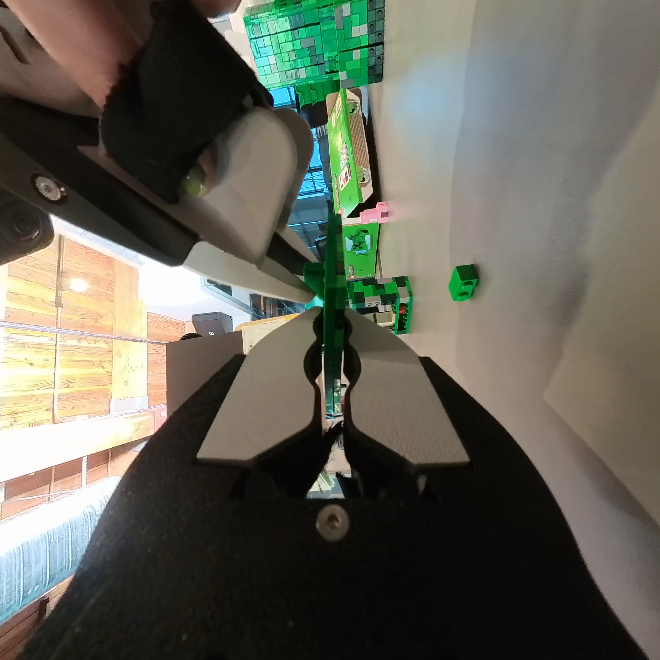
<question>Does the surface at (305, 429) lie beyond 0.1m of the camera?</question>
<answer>No.</answer>
